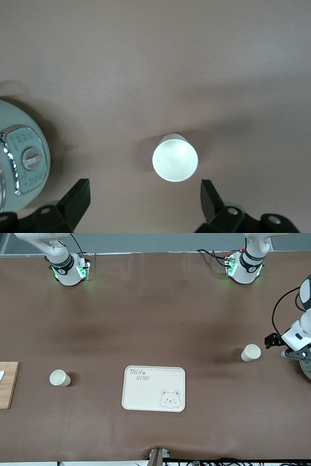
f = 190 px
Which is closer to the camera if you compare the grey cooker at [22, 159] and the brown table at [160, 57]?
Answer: The grey cooker is nearer.
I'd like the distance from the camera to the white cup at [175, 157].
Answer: That's 39.1 centimeters.
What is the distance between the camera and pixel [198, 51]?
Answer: Depth: 36.9 centimeters.
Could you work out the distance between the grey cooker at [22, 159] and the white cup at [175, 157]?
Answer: approx 27.5 centimeters
